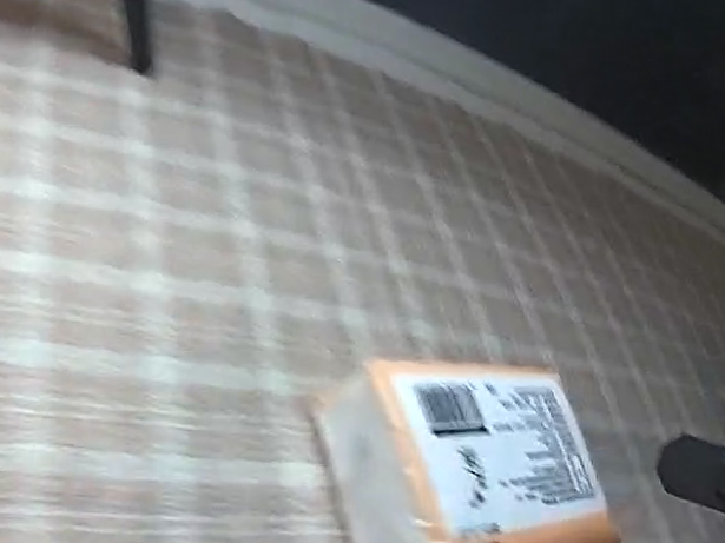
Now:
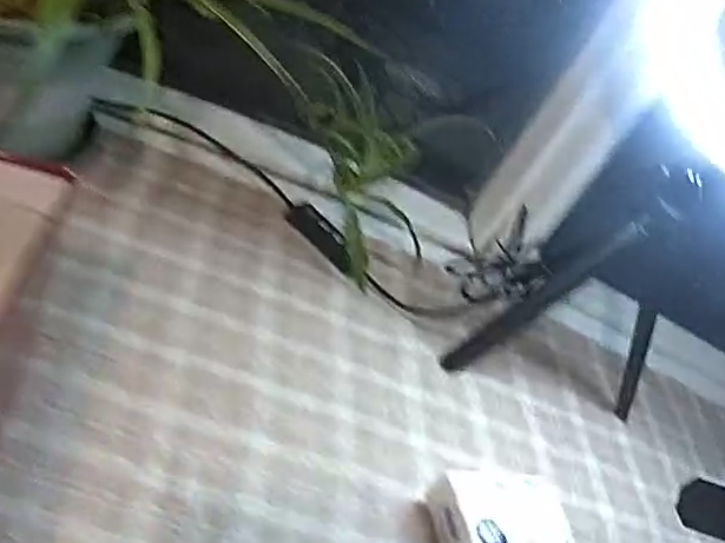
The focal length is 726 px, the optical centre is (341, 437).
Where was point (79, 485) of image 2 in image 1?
out of view
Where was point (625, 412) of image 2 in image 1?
[149, 64]
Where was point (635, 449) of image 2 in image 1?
[156, 109]
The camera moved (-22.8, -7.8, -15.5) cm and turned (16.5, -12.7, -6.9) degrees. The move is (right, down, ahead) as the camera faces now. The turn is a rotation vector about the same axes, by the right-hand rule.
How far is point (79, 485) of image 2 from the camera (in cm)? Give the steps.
Same point in image 1: out of view, so can't triangulate
Depth ≈ 29.5 cm
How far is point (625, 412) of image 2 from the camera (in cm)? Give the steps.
Same point in image 1: (149, 64)
Lens distortion: too large to triangulate
Depth ≈ 53.9 cm
